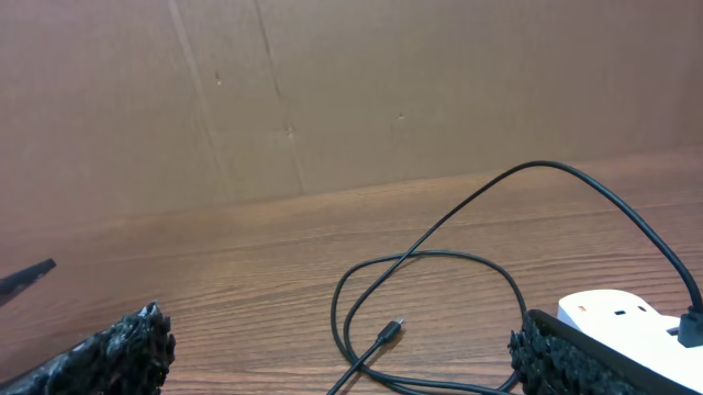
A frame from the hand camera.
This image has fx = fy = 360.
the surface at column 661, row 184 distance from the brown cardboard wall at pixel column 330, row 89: 48.7 centimetres.
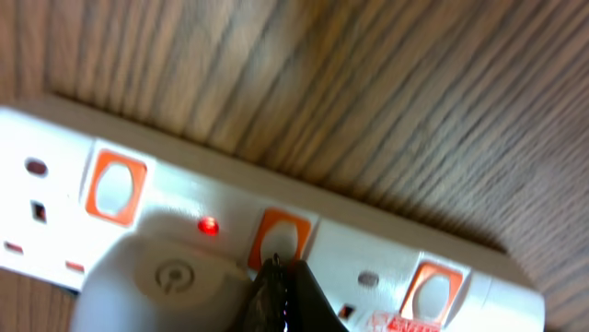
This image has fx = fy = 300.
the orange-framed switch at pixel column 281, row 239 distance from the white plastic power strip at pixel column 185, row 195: 3.3 centimetres.
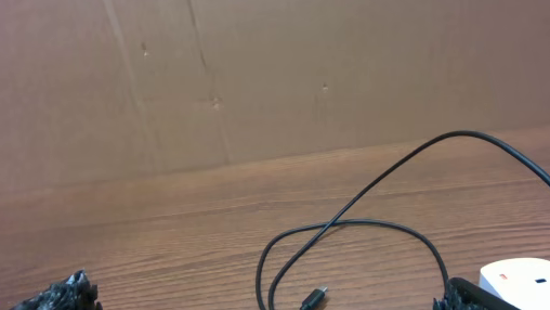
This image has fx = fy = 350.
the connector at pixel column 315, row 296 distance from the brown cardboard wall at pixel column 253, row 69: 39.5 centimetres.
